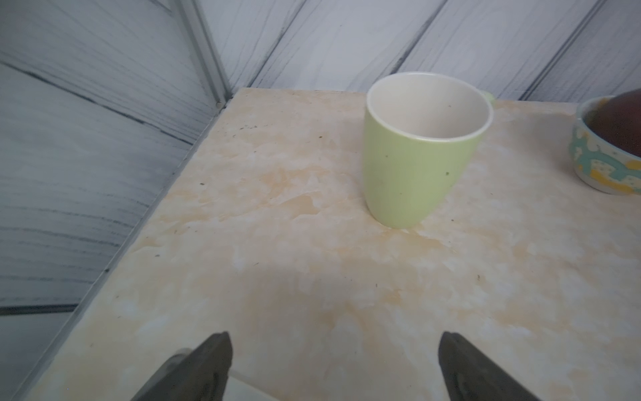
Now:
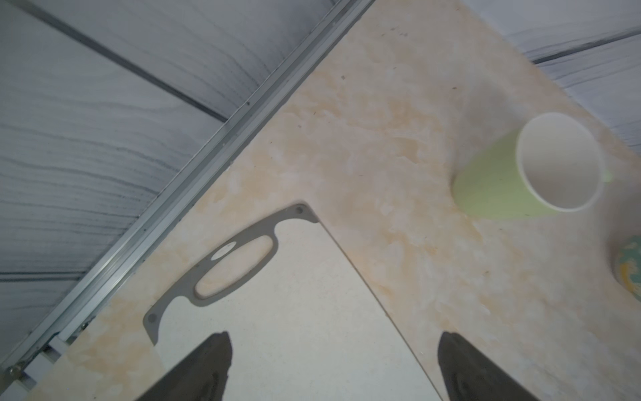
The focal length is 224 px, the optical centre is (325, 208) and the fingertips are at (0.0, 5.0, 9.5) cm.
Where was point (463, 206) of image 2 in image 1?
[394, 222]
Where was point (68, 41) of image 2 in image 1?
out of view
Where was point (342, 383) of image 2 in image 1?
out of view
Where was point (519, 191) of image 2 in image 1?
[411, 149]
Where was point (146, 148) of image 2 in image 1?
out of view
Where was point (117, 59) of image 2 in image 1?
out of view
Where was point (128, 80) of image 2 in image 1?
out of view
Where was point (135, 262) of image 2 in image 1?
out of view
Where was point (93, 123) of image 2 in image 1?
out of view
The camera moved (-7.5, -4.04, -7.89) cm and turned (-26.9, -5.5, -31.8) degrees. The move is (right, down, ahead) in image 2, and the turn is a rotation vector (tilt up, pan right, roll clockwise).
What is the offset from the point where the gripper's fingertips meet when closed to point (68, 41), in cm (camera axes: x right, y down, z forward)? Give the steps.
Same point in image 1: out of view, so can't triangulate
Depth by eye: about 15.0 cm
Right of the camera: about -17.2 cm
Down from the camera: about -10.5 cm
From the fingertips = (right, down, depth) - fingertips = (-17.2, -10.5, 15.0) - (0.0, 5.0, 9.5) = (-17.2, -15.5, 5.5) cm
If I closed now, would that point be between the fingertips? no
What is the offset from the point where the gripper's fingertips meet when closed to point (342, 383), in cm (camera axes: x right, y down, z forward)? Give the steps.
Same point in image 1: out of view, so can't triangulate
Depth by eye: about 23.5 cm
Right of the camera: about 1.7 cm
Down from the camera: about 17.1 cm
From the fingertips = (right, down, depth) - fingertips = (1.7, 17.1, 23.5) - (0.0, 5.0, 9.5) = (1.7, 12.1, 14.0) cm
If I closed now, would that point be between the fingertips? no
